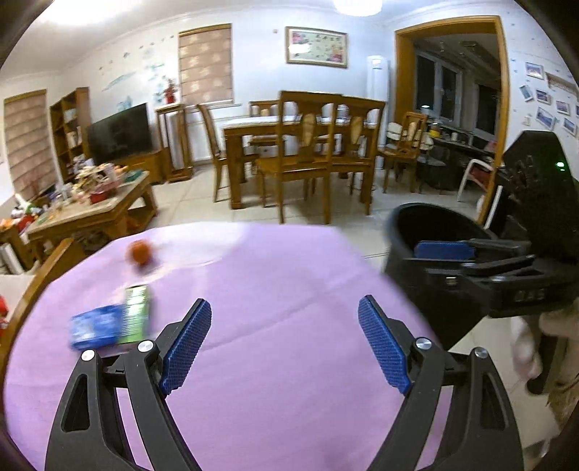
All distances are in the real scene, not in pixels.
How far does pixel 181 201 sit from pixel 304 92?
1.768 metres

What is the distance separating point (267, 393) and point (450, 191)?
3735mm

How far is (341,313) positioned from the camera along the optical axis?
215 millimetres

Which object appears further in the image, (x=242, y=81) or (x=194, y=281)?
(x=242, y=81)

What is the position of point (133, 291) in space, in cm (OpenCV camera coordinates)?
(-19.4, 6.2, 23.4)

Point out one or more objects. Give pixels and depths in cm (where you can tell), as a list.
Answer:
- blue packet [95, 325]
- orange ball [139, 253]: 27.2 cm
- TV [119, 132]: 235.0 cm
- green packet [136, 313]: 19.9 cm
- black bin [419, 231]: 42.4 cm
- purple tablecloth [271, 290]: 24.6 cm

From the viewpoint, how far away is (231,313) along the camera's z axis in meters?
0.220

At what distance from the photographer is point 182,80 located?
2.493 m

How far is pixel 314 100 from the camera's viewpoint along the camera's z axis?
1.190 meters

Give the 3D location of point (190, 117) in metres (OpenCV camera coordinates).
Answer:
(-1.422, -1.899, 2.794)

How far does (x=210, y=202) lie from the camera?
2.202 meters

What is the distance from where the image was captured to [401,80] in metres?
2.598

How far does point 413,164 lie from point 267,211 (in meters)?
1.998

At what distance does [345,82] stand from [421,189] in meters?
2.082

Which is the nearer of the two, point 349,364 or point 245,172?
point 349,364

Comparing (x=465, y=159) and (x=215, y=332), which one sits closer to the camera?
(x=215, y=332)

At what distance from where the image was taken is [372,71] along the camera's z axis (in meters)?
2.504

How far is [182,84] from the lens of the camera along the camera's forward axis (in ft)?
8.313
